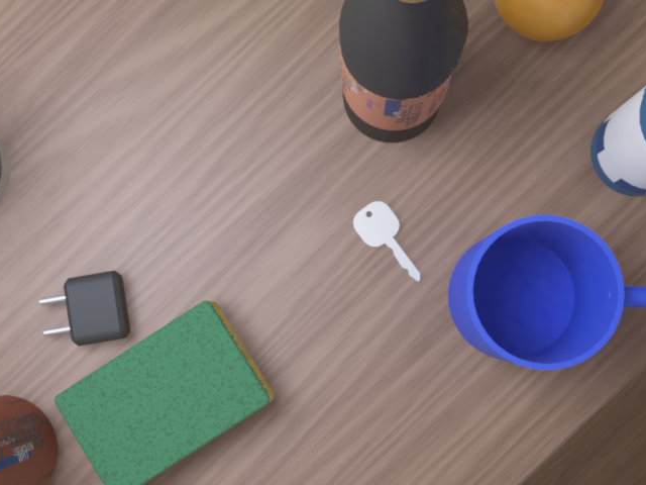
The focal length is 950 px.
Using depth, how far is pixel [525, 17] from the sponge at pixel [164, 397]? (in cm) Answer in JSON.
Answer:
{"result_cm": 29.7}
What's the straight distance from the charger at pixel [93, 308] over to the key at pixel [383, 232]? (in cm) Answer in JSON.
Answer:
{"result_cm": 17.9}
Need depth of the key at pixel [383, 232] from the camera. (in cm) Answer in JSON.
Answer:
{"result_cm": 57.3}
